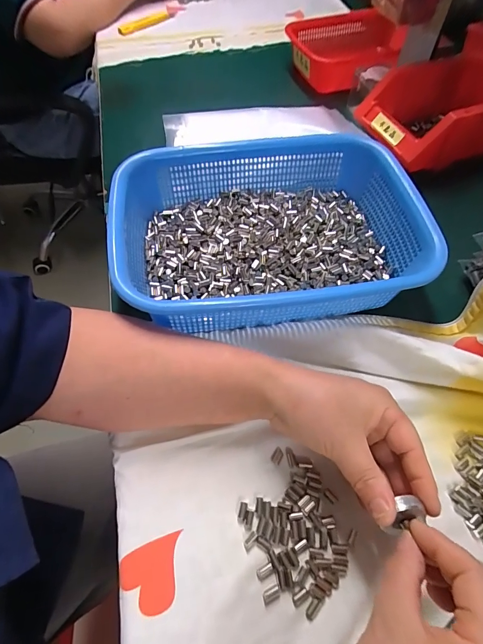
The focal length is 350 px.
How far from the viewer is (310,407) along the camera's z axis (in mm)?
235

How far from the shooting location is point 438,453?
286mm

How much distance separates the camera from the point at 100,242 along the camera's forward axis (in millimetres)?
1399

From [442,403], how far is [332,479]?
0.389ft

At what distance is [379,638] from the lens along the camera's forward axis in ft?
0.557

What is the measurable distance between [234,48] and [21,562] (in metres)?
0.821

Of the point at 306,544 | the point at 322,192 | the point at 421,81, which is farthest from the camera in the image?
the point at 421,81

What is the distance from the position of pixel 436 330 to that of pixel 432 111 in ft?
1.147

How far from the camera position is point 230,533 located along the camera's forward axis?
255 mm

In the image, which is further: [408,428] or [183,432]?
[183,432]

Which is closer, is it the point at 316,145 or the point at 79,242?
the point at 316,145

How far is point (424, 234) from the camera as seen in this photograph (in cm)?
31.9

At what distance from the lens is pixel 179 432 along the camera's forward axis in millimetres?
287

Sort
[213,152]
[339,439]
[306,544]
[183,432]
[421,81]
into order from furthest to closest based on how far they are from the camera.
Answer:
[421,81] > [213,152] > [183,432] > [306,544] > [339,439]

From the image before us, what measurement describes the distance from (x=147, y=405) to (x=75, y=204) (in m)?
1.346

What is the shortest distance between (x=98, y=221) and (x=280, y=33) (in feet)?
3.233

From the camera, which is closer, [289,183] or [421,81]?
[289,183]

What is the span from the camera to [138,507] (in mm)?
265

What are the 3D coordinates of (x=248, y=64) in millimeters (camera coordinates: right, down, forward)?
(14, -519, 712)

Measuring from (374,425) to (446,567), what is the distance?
3.14 inches

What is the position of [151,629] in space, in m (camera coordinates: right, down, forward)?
(-0.058, 0.199, 0.228)

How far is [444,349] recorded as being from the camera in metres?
0.288

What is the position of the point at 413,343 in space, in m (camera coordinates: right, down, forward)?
(0.140, 0.017, 0.286)
